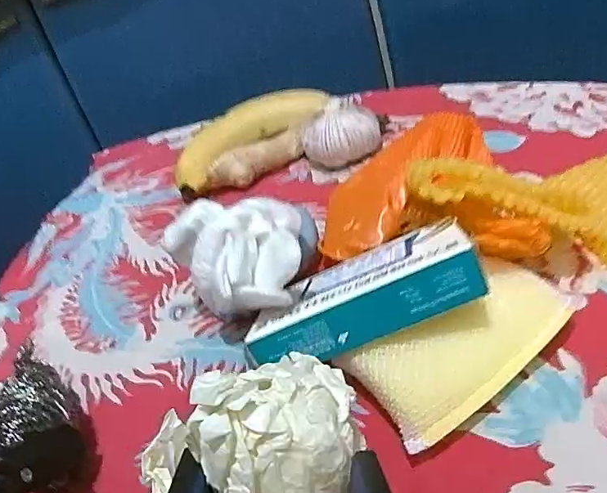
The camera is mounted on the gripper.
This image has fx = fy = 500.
### Is the distance from the camera to point x=131, y=53 smaller than the distance from the camera to point x=263, y=209? (yes/no)
no

### Is the distance from the camera to point x=395, y=425 smaller than the distance from the camera to point x=102, y=62? (yes/no)
yes

### Is the distance from the camera to point x=454, y=362 smaller than the distance from the camera to point x=95, y=426? (yes/no)
yes

### Point x=557, y=266 — depth, in cm? Number only.
22.0

### How distant is point x=102, y=62 from point x=131, y=53, in cm? Number only.
3.9

